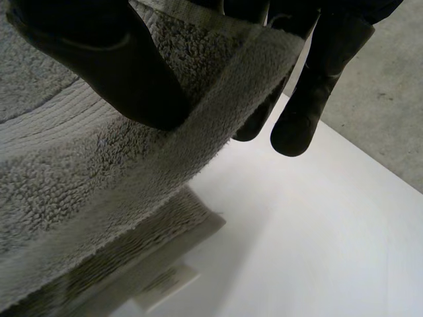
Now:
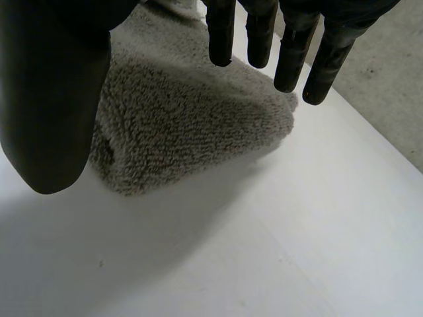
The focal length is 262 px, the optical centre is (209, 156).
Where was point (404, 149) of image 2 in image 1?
[335, 124]
